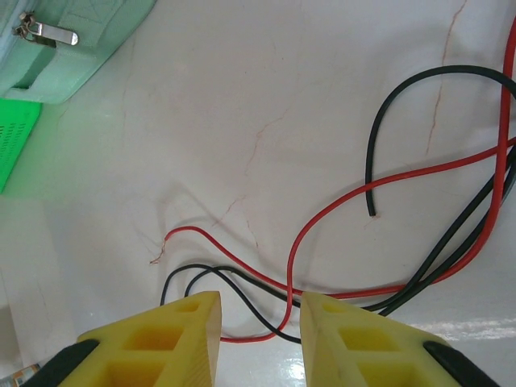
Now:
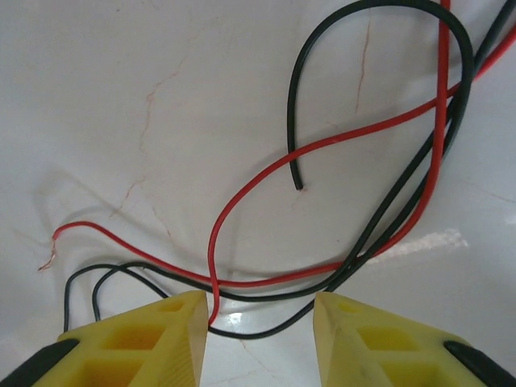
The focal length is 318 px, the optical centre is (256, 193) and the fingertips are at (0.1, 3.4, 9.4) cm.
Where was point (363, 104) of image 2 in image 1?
[433, 148]
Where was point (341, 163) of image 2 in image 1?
[410, 196]
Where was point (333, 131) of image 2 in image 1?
[405, 168]
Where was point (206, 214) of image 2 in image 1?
[289, 230]
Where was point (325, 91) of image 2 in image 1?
[400, 136]
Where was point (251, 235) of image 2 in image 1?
[325, 253]
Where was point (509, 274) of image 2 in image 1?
out of view
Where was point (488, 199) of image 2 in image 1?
out of view
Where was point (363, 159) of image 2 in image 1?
[430, 194]
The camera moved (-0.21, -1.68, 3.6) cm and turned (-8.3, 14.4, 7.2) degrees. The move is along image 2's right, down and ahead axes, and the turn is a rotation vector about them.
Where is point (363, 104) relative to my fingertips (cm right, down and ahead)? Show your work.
Match in image 1: (433, 148)
Lens distortion: small
Corrected for the turn = (433, 148) rotated by (8.3, -14.4, -7.2) degrees = (334, 90)
Shift in x = 334 - 363 = -29 px
Pixels from centre = 334 - 256 = 78 px
Depth = (focal length * move right - pixels from centre * move ahead) / shift = (318 * (-0.21) - 78 * 3.6) / (-29) = (-66.78 - 280.8) / (-29) = -347.58 / (-29) = 12.0 cm
Right of the camera = (x - centre x) * depth / focal length = (363 - 256) * 12.0 / 318 = 4.0 cm
Down from the camera = (y - centre y) * depth / focal length = (104 - 193) * 12.0 / 318 = -3.4 cm
From the fingertips = (right, down, depth) - fingertips = (4.0, -3.4, 12.0) - (0.1, 3.4, 9.4) = (3.9, -6.8, 2.6) cm
Between the fingers? no
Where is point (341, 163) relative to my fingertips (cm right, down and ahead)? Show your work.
Match in image 1: (410, 196)
Lens distortion: small
Corrected for the turn = (410, 196) rotated by (8.3, -14.4, -7.2) degrees = (318, 138)
Shift in y = 138 - 163 = -25 px
Pixels from centre = 138 - 193 = -55 px
Depth = (focal length * move down - pixels from centre * move ahead) / shift = (318 * (-1.68) - (-55) * 3.6) / (-25) = (-534.24 - (-198)) / (-25) = -336.24 / (-25) = 13.4 cm
Right of the camera = (x - centre x) * depth / focal length = (341 - 256) * 13.4 / 318 = 3.6 cm
Down from the camera = (y - centre y) * depth / focal length = (163 - 193) * 13.4 / 318 = -1.3 cm
From the fingertips = (right, down, depth) - fingertips = (3.6, -1.3, 13.4) - (0.1, 3.4, 9.4) = (3.5, -4.7, 4.0) cm
Between the fingers? no
